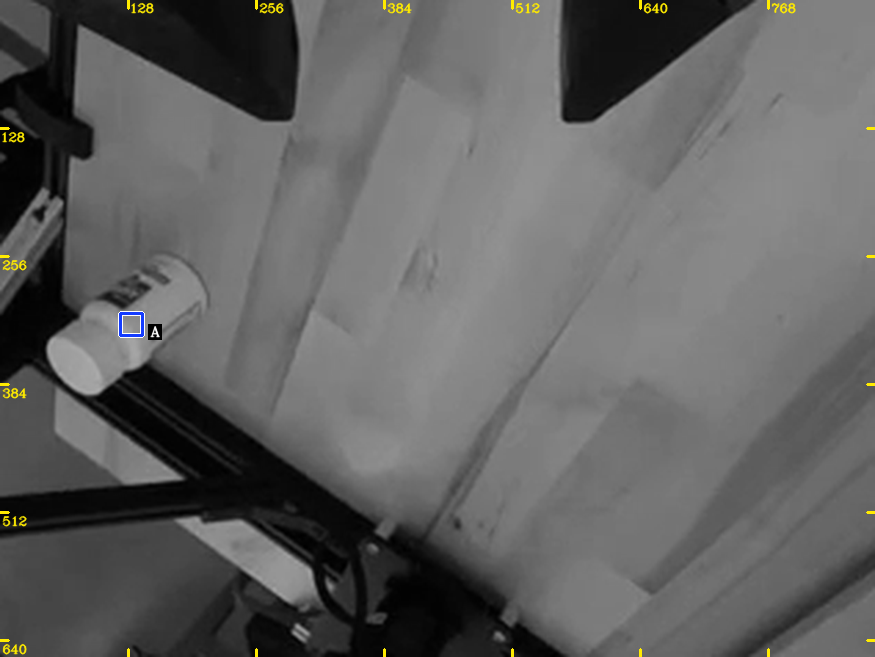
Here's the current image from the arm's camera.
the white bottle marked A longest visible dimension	4.0 inches.
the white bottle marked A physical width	1.9 inches.
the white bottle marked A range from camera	21.8 inches.
